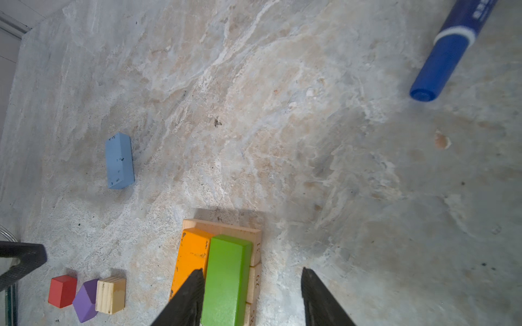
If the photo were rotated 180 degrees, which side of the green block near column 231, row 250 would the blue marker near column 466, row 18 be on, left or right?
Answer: left
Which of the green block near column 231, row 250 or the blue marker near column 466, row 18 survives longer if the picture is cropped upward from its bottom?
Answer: the blue marker
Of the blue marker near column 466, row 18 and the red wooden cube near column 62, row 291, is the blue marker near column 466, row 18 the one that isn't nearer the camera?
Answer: no
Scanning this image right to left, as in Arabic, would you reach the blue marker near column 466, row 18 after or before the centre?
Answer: before
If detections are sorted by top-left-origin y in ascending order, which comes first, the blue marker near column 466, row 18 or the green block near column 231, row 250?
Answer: the blue marker
